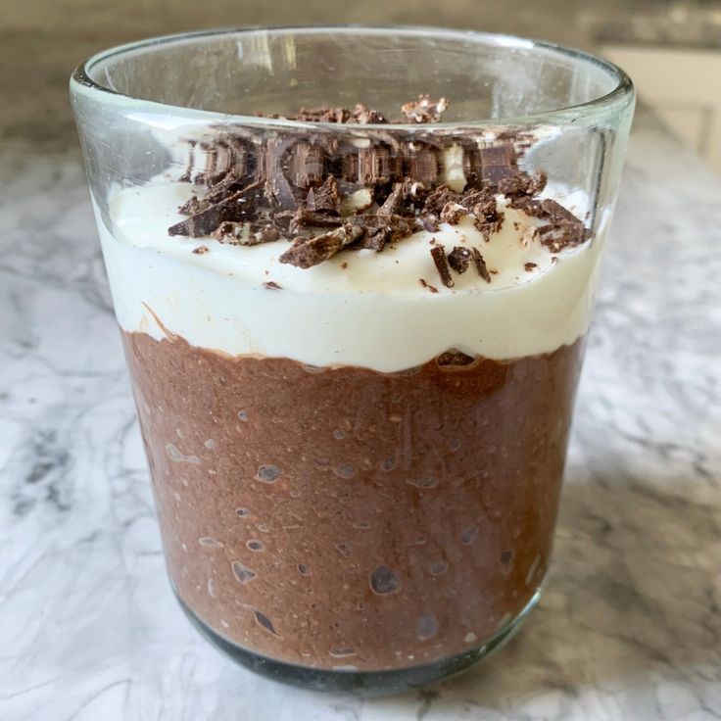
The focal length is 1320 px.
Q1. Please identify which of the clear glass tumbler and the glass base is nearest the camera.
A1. clear glass tumbler

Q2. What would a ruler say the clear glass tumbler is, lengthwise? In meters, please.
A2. 0.102

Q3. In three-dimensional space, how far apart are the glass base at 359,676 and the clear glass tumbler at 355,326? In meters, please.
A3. 0.068

